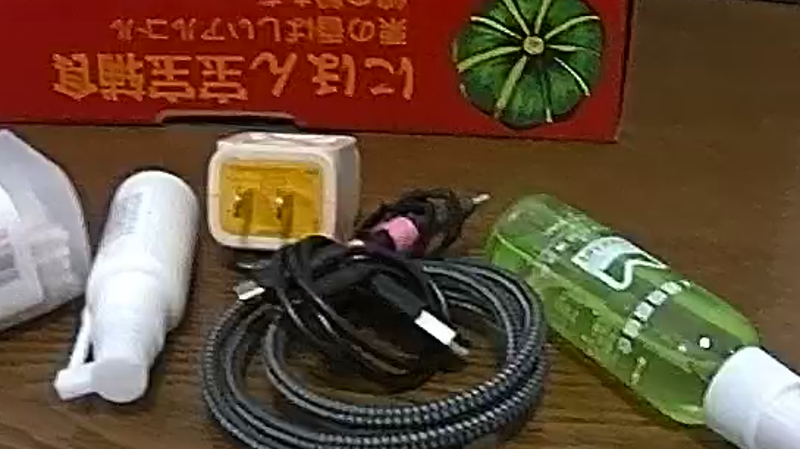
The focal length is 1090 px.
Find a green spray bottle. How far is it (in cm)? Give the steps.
Position in the image: (659, 332)
Endpoints: (644, 404), (716, 297)
Apparent size = √((716 - 644)² + (404 - 297)²) = 129 px
True size ≈ 3.3 cm
Distance from the camera = focal length · true size / apparent size = 1090 · 3.3 / 129 = 27.9 cm
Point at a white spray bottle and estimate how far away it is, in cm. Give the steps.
Position in the image: (137, 286)
Endpoints: (88, 276), (184, 307)
Apparent size = √((184 - 88)² + (307 - 276)²) = 101 px
True size ≈ 2.8 cm
Distance from the camera = focal length · true size / apparent size = 1090 · 2.8 / 101 = 30.2 cm
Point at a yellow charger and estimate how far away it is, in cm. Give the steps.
Position in the image: (276, 187)
Endpoints: (206, 191), (358, 191)
Apparent size = 358 - 206 = 152 px
True size ≈ 4.7 cm
Distance from the camera = focal length · true size / apparent size = 1090 · 4.7 / 152 = 33.7 cm
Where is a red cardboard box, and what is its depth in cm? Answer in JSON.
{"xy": [455, 8], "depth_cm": 41.2}
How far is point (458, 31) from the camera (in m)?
0.417
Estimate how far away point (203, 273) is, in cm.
34.3
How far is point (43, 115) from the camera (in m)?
0.463
